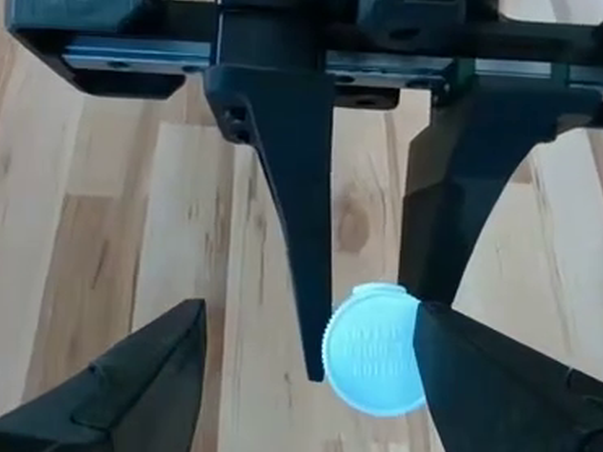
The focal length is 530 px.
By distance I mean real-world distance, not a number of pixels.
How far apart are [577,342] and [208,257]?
200mm

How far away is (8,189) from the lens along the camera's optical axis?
26.8cm

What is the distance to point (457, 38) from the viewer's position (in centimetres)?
13.5

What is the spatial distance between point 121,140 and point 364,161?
0.457ft

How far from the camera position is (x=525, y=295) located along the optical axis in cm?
29.1

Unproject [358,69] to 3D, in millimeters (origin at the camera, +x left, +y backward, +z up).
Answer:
(-15, -145, 43)

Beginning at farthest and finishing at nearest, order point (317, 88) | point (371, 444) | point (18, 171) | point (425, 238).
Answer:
point (18, 171) > point (371, 444) > point (425, 238) > point (317, 88)

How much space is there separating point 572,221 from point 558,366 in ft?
0.878

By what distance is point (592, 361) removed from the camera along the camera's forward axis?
281 mm

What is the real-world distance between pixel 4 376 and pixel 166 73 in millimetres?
169

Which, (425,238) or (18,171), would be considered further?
(18,171)

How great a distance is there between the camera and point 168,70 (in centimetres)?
14.6

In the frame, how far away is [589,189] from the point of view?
12.85 inches

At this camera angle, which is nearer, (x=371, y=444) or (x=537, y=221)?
(x=371, y=444)

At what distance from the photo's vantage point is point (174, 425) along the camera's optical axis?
0.080m

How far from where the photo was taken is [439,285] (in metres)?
0.147

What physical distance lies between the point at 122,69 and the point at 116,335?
14.6 centimetres

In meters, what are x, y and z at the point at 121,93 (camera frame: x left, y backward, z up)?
(0.056, -0.162, 0.041)

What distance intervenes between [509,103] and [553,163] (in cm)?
22.3

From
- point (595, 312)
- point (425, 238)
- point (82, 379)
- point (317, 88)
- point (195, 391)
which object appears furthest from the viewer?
point (595, 312)

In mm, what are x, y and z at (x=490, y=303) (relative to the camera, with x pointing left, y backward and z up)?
(-100, -285, -41)

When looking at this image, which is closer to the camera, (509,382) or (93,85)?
(509,382)

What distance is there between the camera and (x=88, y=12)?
122 mm
